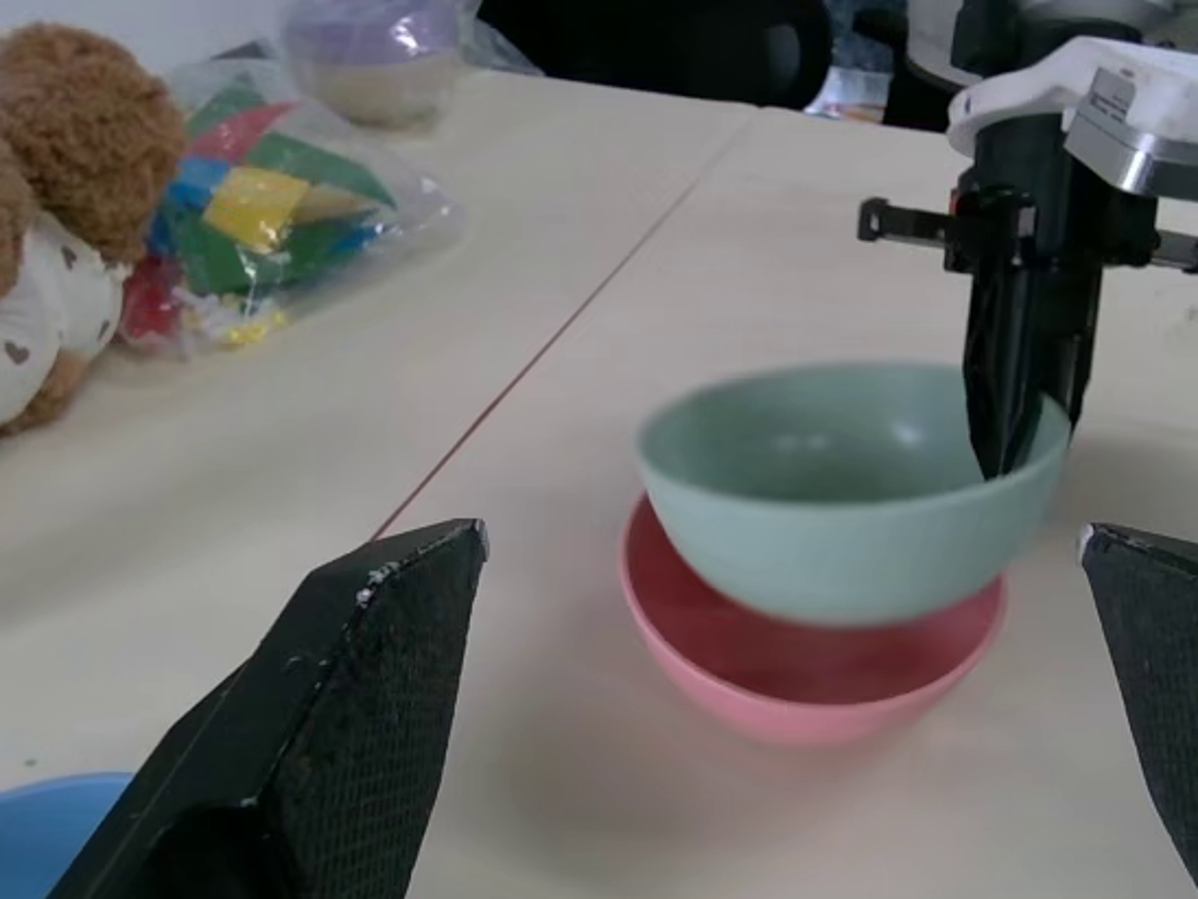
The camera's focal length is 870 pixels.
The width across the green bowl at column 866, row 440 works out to 0.107m.
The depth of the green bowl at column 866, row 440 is 0.293m.
